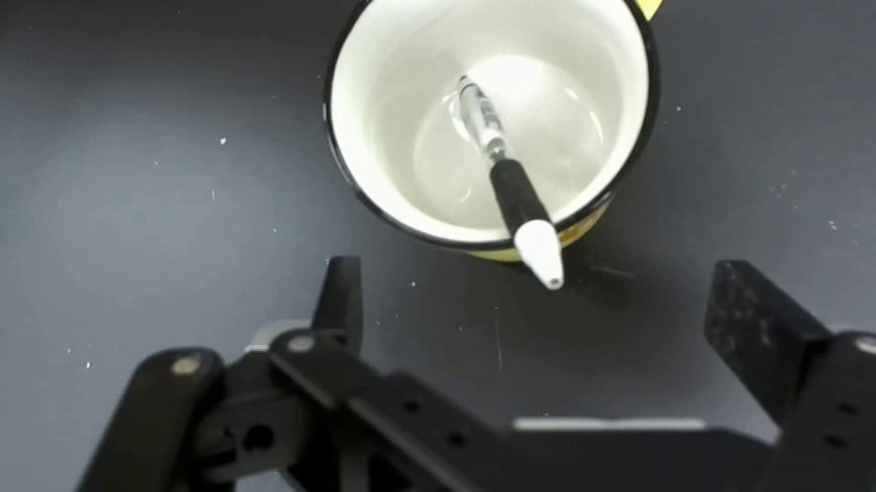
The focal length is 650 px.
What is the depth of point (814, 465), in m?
0.078
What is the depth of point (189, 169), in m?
0.305
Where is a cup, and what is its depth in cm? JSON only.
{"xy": [506, 11], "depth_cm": 20.0}
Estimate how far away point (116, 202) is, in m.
0.312
